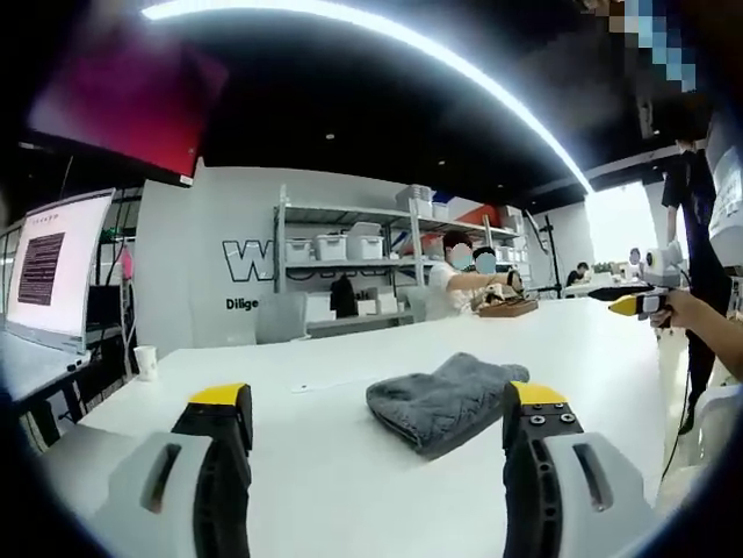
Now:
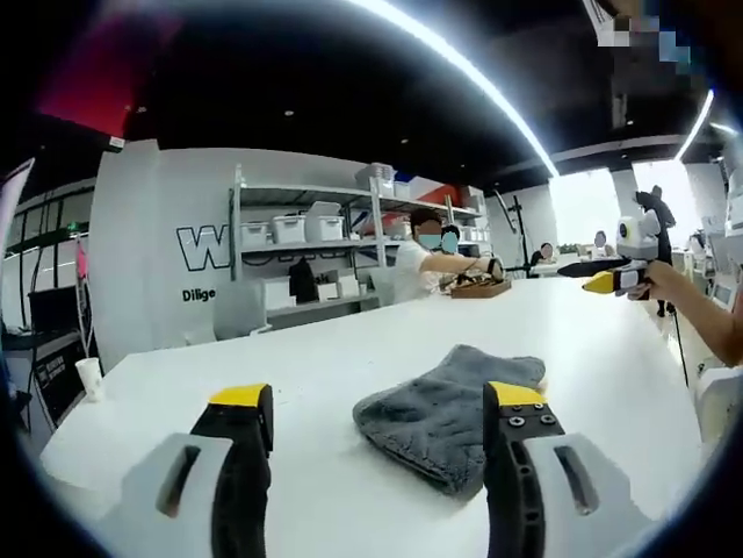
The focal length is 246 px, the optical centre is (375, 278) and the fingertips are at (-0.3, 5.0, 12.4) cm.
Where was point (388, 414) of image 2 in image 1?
[389, 393]
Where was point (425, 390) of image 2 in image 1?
[420, 380]
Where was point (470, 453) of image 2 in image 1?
[436, 421]
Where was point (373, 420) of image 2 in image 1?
[377, 396]
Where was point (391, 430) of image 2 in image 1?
[388, 403]
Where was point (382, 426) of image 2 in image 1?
[383, 401]
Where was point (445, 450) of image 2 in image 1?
[417, 417]
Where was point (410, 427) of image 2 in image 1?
[401, 402]
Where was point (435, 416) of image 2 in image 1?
[422, 397]
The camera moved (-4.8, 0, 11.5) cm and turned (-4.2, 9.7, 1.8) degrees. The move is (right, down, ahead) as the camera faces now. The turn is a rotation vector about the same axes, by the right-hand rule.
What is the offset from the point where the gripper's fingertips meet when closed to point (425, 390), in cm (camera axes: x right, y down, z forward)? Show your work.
Match in image 1: (420, 380)
Lens distortion: small
Corrected for the turn = (420, 380) rotated by (4.2, -9.7, -1.8) degrees = (380, 357)
Shift in x = 380 - 425 = -45 px
Pixels from centre = 380 - 375 = 5 px
Depth = (focal length * move right - pixels from centre * move ahead) / shift = (246 * (-4.8) - 5 * 11.5) / (-45) = (-1180.8 - 57.5) / (-45) = -1238.3 / (-45) = 27.5 cm
Right of the camera ~ 6.2 cm
Down from the camera ~ 13.7 cm
From the fingertips = (right, down, depth) - fingertips = (6.2, 13.7, 27.5) - (-0.3, 5.0, 12.4) = (6.5, 8.7, 15.1) cm
Would closing now pinch that exact spot? no
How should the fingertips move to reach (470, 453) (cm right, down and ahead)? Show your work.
Match in image 1: (436, 421)
Lens distortion: too large to triangulate
Depth ~ 15.9 cm
Right of the camera ~ 8.2 cm
Down from the camera ~ 15.0 cm
From the fingertips = (right, down, depth) - fingertips = (8.2, 15.0, 15.9) - (-0.3, 5.0, 12.4) = (8.5, 10.0, 3.5) cm
Would closing now pinch that exact spot? no
